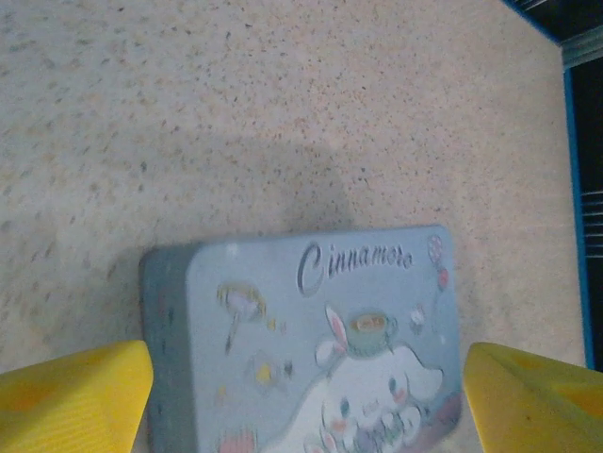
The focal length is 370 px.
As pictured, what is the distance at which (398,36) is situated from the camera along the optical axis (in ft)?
1.117

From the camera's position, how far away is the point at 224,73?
0.752 feet

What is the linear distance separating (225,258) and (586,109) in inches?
30.31

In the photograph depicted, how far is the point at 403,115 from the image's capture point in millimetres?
337

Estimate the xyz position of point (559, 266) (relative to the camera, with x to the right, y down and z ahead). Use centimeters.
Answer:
(38.7, 6.1, 54.5)

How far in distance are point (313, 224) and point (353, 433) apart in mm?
136

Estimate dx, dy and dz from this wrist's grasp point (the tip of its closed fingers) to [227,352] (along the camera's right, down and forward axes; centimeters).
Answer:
(-2.9, 1.3, 4.3)

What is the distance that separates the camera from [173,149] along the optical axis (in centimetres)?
20.7

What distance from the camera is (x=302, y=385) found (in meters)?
0.157

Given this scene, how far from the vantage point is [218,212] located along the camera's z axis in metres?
0.220

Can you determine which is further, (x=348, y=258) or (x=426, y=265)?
(x=426, y=265)

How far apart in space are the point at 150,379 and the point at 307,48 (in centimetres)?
25.0

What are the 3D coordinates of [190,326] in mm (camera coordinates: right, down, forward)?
(-39, 35, 130)

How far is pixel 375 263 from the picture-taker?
18.8cm

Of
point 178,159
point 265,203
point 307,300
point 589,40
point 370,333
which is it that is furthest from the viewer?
point 589,40

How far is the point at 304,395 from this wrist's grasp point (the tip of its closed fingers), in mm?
75

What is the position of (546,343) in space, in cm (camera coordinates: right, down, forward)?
(33.9, 16.1, 50.1)

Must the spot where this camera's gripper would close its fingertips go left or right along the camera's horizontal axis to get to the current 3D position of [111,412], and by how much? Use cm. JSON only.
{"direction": "left", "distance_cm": 4.1}

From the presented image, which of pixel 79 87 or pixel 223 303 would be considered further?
pixel 79 87

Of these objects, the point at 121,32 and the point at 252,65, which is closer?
the point at 121,32

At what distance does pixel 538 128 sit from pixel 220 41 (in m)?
0.503

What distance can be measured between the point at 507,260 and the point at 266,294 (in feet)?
1.304

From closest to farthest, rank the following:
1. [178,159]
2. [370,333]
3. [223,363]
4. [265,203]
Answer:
[223,363] < [370,333] < [178,159] < [265,203]

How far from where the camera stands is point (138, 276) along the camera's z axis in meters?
0.191

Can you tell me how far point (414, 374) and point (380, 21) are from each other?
0.293m

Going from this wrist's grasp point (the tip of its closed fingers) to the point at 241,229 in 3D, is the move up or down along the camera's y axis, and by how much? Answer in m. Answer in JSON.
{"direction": "up", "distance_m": 0.032}

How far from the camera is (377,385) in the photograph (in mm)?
185
